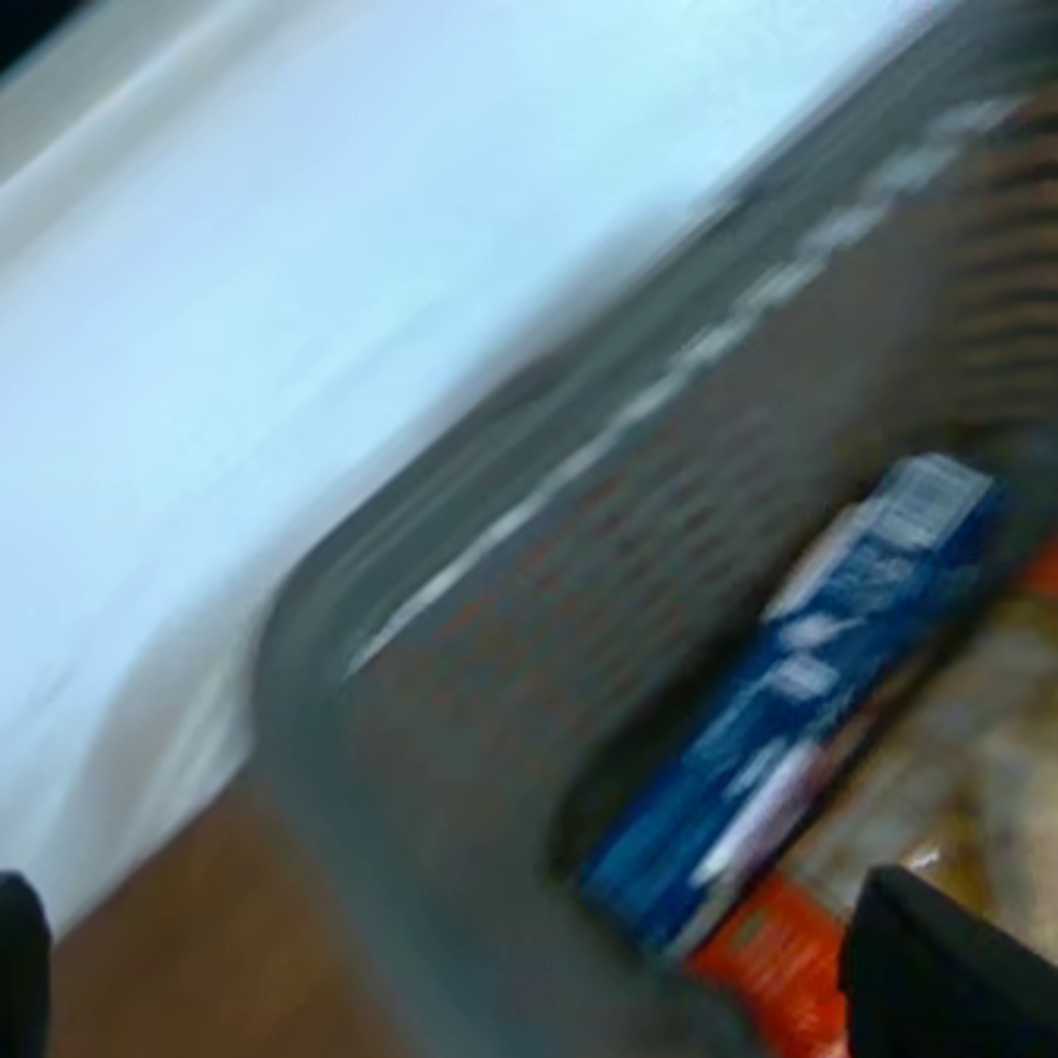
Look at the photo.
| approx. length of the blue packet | 27 cm |
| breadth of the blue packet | 5 cm |
